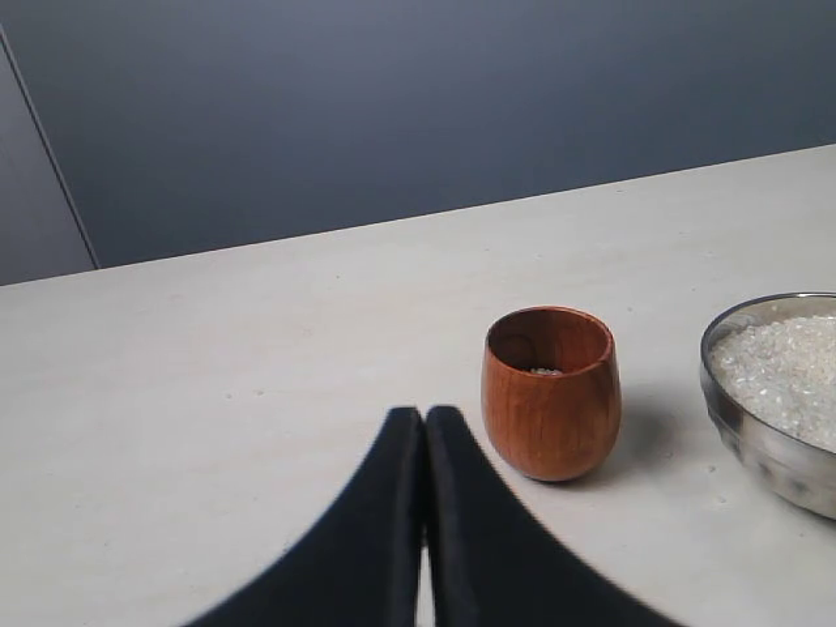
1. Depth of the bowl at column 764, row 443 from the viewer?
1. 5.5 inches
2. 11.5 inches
2.
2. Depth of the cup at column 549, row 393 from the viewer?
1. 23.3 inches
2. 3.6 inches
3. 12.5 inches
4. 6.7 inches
3.
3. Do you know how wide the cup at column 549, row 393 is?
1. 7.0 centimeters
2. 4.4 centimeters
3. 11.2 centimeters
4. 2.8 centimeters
1.
